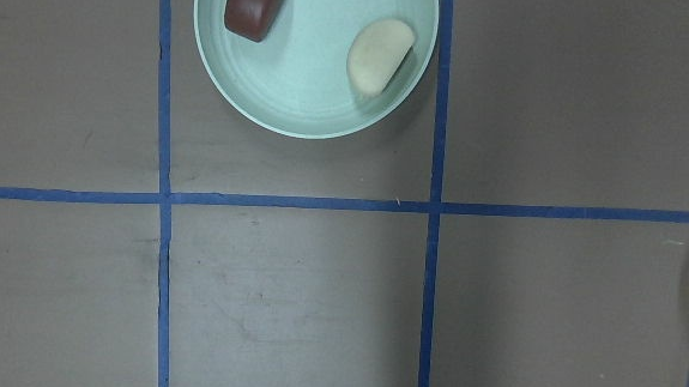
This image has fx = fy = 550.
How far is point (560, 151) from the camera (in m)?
0.480
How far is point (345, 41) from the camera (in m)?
0.474
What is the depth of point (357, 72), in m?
0.441
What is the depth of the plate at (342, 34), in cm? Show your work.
Real size ~ 19.6 cm
Opposite edges: (195, 34), (435, 34)
Size in the image = 435 - 195 = 240 px
Depth = focal length * real size / size in the image = 550 * 19.6 / 240 = 44.9 cm
